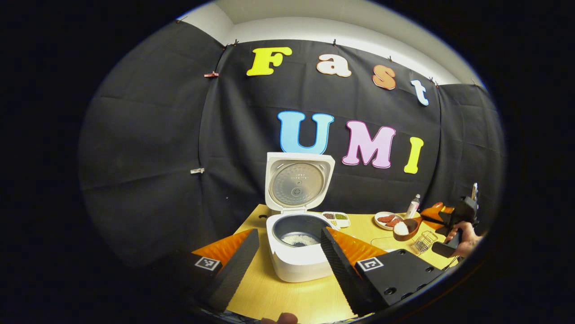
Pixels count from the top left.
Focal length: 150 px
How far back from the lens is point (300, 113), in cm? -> approximately 78.3 cm
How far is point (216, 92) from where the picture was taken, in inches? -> approximately 29.6 in
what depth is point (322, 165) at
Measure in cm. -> approximately 48.4 cm
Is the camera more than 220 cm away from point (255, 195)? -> nope
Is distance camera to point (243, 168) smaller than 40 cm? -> nope
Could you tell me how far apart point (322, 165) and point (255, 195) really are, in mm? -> approximately 586 mm
